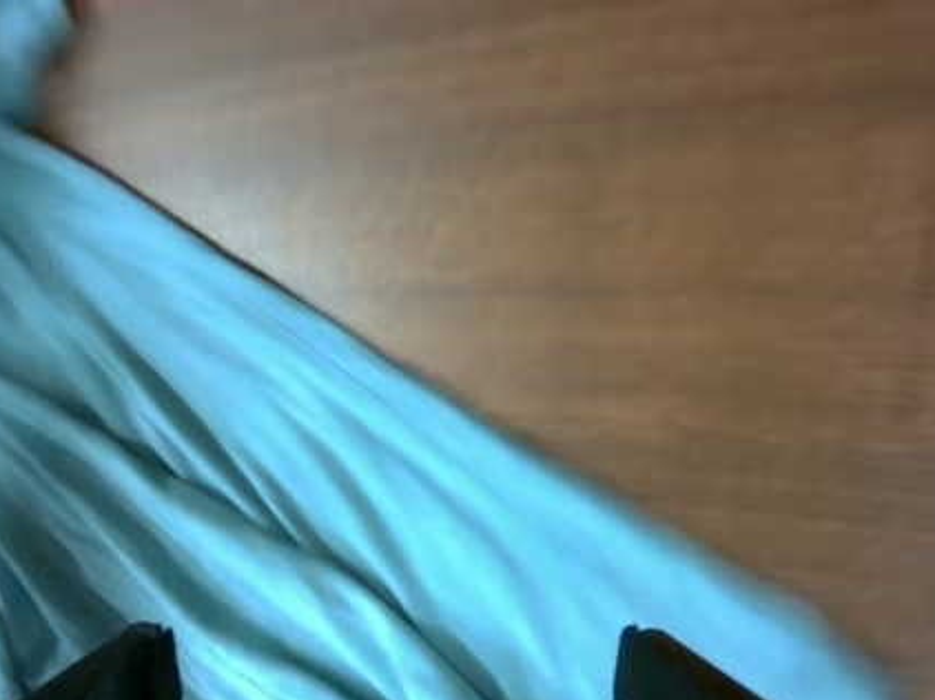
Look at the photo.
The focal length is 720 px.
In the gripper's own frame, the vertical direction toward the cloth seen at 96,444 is down.
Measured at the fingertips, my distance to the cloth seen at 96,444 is 12 inches.
